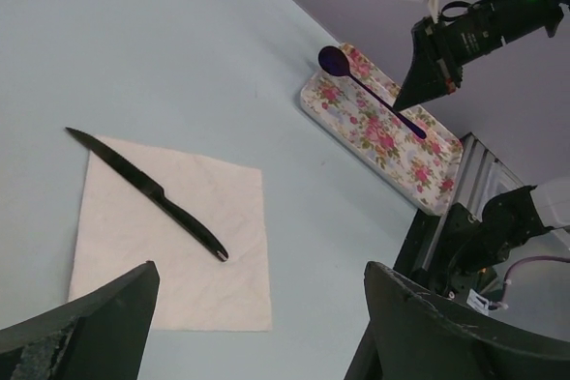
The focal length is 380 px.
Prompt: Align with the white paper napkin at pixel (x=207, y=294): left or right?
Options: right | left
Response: left

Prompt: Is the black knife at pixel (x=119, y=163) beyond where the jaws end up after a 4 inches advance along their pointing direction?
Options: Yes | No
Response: Yes

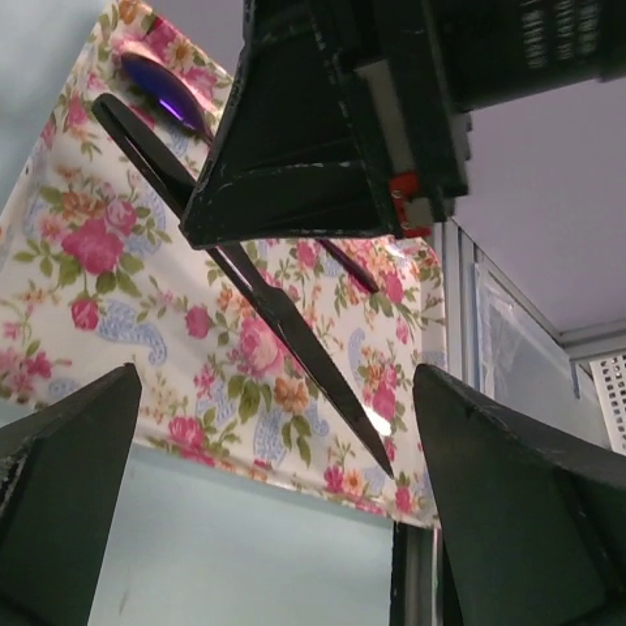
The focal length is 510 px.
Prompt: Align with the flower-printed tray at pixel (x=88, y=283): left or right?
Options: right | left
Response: left

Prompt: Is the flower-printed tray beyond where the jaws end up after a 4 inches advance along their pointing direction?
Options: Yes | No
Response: No

